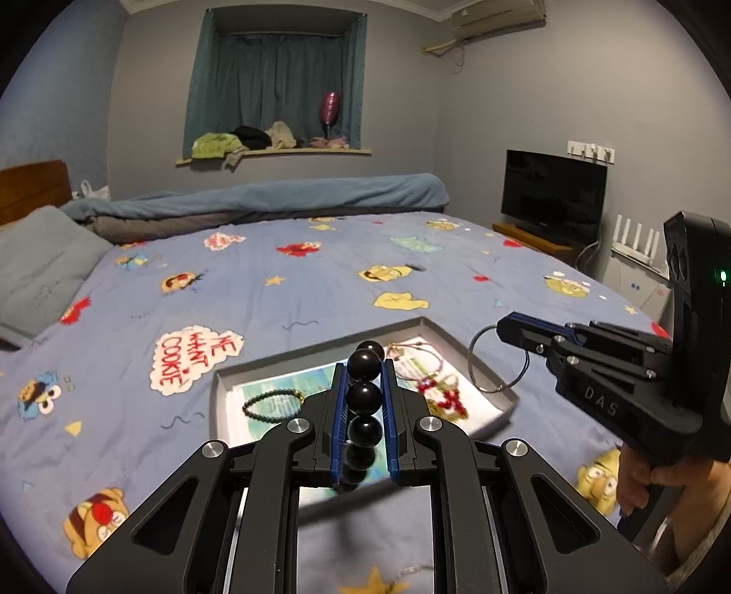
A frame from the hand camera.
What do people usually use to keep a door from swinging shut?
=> A doorstop
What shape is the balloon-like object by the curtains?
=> It is a rounded, elongated oval.
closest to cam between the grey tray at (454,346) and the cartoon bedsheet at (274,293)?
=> the grey tray
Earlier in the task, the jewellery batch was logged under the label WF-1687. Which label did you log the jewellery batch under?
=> WF-1687
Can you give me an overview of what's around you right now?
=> I'm in a bedroom, facing a large bed with a tray of jewellery resting on it. My jaws are holding a string of dark round beads, and a second gripper on the right, held by a person's hand, has a thin ring-shaped item. Behind the bed there are a curtained window, a black screen and an air conditioner.
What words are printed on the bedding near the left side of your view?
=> Me want cookie
